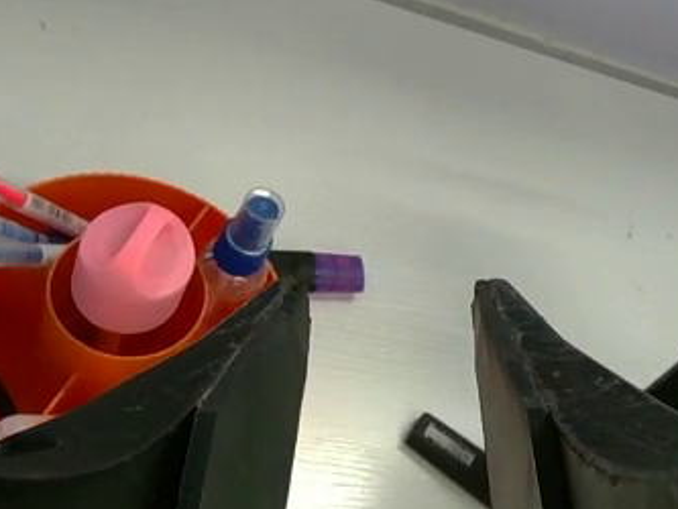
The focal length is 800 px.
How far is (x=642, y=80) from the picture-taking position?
0.78 meters

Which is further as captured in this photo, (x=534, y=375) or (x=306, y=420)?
(x=306, y=420)

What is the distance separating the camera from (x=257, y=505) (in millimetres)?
108

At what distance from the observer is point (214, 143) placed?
0.53 m

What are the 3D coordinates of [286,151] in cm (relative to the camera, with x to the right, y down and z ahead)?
(-3.6, -7.1, 55.3)

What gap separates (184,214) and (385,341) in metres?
0.17

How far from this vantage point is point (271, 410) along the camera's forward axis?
0.380 ft

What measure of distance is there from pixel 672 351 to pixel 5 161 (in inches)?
18.63

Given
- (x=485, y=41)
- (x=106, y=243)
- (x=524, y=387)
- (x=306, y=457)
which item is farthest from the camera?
(x=485, y=41)

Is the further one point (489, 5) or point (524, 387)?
point (489, 5)

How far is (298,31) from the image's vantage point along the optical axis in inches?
24.55

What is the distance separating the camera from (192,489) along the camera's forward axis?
0.08 m

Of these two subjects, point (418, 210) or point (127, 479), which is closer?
point (127, 479)

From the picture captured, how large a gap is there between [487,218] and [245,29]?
0.762 ft

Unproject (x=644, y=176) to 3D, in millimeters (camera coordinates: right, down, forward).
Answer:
(272, -69, 683)

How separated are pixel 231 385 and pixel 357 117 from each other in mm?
514

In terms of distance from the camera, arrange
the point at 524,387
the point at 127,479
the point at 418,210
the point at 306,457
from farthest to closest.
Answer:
the point at 418,210 → the point at 306,457 → the point at 524,387 → the point at 127,479

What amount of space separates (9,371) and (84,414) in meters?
0.28

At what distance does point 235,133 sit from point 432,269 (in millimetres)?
163

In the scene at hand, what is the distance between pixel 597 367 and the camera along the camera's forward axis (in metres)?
0.10

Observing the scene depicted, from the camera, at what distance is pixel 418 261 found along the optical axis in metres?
0.54

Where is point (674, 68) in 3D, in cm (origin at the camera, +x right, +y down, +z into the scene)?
(35.4, -19.6, 79.8)

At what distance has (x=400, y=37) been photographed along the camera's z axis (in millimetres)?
664
